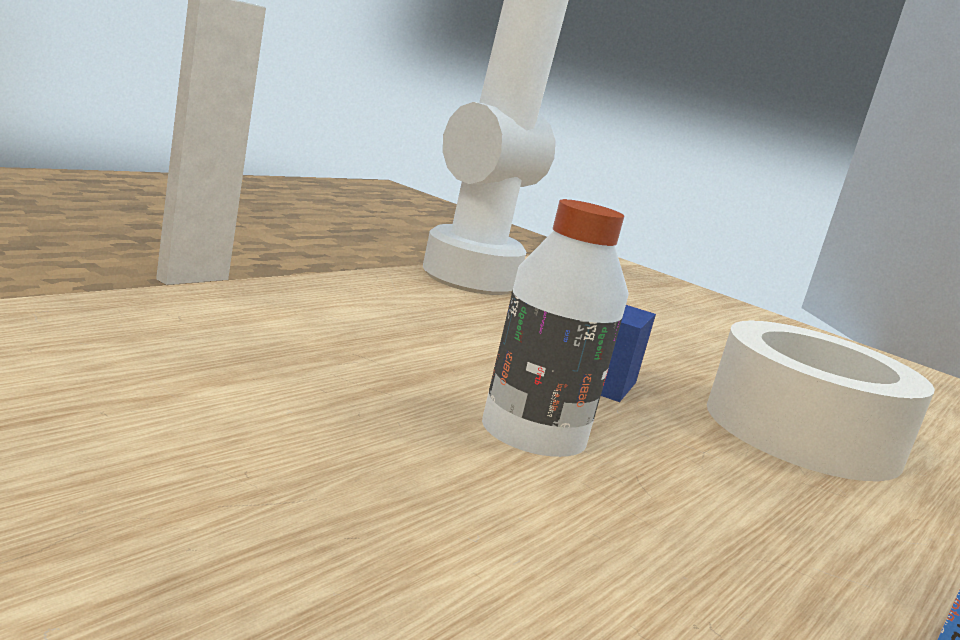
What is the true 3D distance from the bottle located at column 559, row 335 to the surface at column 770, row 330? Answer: approx. 7.7 in
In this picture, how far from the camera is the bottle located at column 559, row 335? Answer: approx. 15.2 in
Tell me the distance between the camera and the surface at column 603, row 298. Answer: approx. 15.1 in
